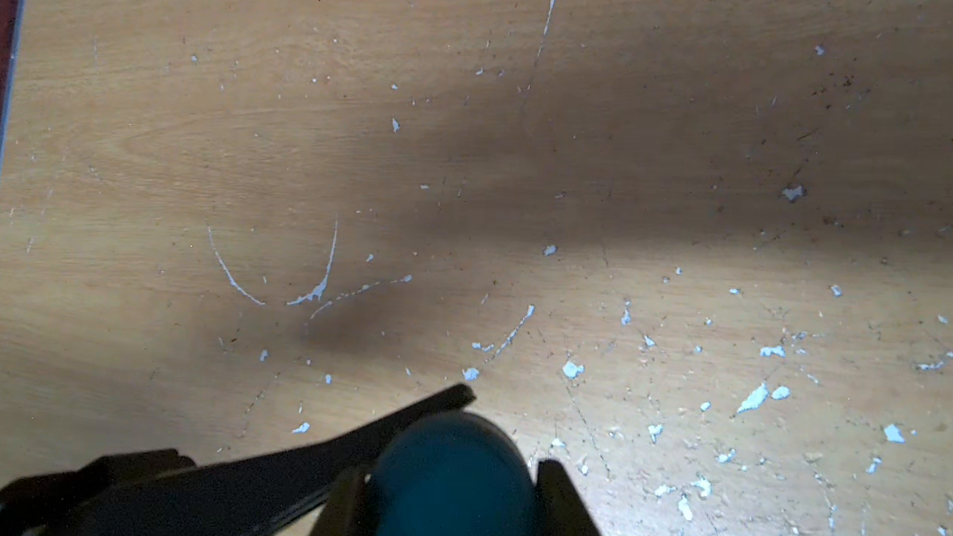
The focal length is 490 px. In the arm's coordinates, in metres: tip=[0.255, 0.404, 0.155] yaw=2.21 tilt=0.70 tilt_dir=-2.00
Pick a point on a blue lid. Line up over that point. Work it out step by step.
Blue lid: pixel (451, 531)
Spot straight below the gripper: (436, 494)
Gap right in the image ≈ 0.007 m
Gap up in the image ≈ -0.001 m
Image right, in the arm's axes = (cos(yaw), sin(yaw)) = (cos(2.21), sin(2.21)) = (-0.597, 0.803)
Image up, in the arm's axes = (-sin(yaw), cos(yaw)) = (-0.803, -0.597)
Move = gap right × image right + gap up × image up = 0.007 × (-0.597, 0.803) + (-0.001) × (-0.803, -0.597) = (-0.003, 0.006) m
Goal = tip + move = (0.255, 0.404) + (-0.003, 0.006) = (0.252, 0.410) m
Length of the move = √((-0.003)² + 0.006²) = 0.007 m
Lined up already (within 0.02 m)? 0.007 < 0.02, so yes
